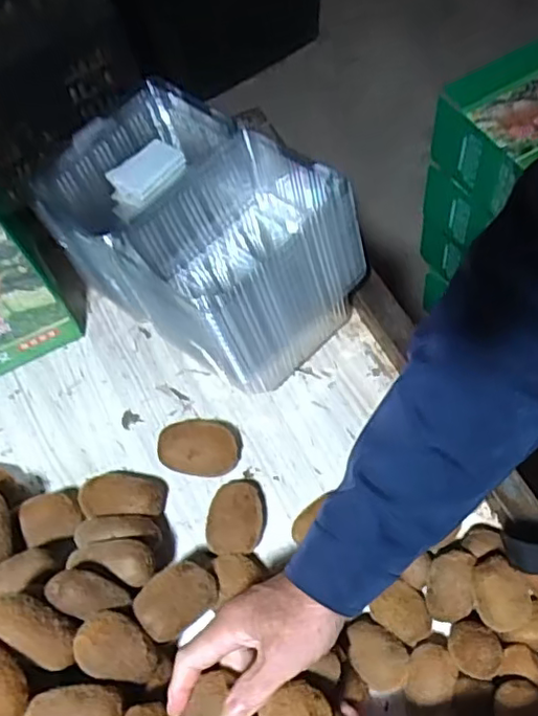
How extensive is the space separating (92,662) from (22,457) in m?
0.27

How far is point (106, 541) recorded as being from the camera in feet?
1.67

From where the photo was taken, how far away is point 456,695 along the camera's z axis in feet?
1.31

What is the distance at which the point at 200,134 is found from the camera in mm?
671

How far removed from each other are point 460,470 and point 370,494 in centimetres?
6.0

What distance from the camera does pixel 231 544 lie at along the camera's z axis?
51.4cm

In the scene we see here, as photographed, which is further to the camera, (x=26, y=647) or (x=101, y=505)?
(x=101, y=505)

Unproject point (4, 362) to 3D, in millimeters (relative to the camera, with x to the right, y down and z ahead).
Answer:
(-254, 20, 693)

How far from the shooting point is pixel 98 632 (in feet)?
1.40

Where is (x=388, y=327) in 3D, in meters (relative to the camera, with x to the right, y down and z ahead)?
(0.115, -0.022, 0.608)

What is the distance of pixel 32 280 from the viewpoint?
64.0 centimetres

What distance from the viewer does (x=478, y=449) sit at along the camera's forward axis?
1.249 feet

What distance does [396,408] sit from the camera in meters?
0.40

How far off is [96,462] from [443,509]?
36.4 cm

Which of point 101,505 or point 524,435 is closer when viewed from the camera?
point 524,435

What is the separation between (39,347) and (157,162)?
208 mm

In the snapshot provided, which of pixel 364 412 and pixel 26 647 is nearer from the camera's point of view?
pixel 26 647

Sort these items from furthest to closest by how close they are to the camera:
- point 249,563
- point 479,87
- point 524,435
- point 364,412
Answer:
point 479,87 → point 364,412 → point 249,563 → point 524,435

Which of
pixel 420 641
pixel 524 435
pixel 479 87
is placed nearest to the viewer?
pixel 524 435

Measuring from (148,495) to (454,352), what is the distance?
1.004ft

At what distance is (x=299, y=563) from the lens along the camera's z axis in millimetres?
391

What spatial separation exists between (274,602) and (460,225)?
3.399 ft

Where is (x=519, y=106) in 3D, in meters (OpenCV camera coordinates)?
(0.422, -0.385, 1.146)
